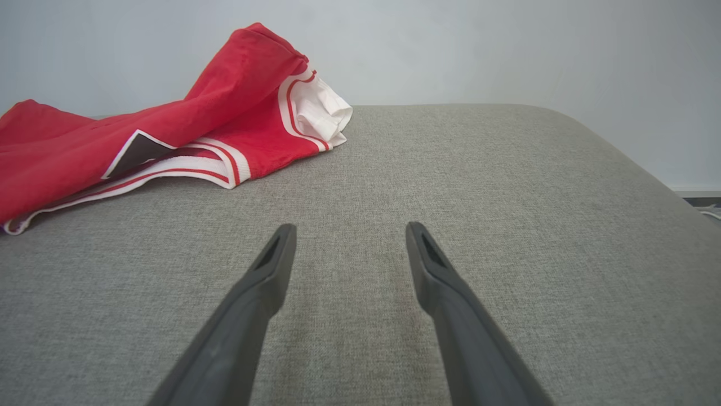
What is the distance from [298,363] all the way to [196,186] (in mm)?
147

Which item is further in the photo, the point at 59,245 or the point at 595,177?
the point at 595,177

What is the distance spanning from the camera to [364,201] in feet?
0.631

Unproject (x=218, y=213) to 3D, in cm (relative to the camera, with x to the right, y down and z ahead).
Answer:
(-9.2, 0.7, 18.1)

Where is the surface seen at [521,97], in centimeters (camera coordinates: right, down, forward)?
(29.4, -19.1, 49.7)

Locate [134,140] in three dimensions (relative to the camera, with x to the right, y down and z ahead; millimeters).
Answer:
(-151, -41, 182)

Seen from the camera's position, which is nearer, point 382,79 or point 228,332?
point 228,332

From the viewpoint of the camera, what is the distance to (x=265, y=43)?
212 millimetres

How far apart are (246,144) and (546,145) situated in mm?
279

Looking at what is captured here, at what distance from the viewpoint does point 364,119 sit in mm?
298

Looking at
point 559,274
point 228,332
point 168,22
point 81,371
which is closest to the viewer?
point 228,332

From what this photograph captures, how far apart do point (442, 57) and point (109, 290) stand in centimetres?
49.9

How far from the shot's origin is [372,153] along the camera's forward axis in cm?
24.1

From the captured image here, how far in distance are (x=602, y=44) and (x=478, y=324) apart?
60.6 cm

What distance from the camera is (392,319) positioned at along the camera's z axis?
135mm

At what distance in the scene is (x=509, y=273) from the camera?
0.155m

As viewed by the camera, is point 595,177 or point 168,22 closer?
point 595,177

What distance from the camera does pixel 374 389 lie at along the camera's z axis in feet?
0.377

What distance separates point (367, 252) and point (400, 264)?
0.020 m

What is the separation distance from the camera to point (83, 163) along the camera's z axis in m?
0.173

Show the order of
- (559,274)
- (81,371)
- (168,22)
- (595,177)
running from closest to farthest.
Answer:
(81,371) → (559,274) → (595,177) → (168,22)

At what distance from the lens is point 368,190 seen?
0.201 meters

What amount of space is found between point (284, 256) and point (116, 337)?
0.106 meters
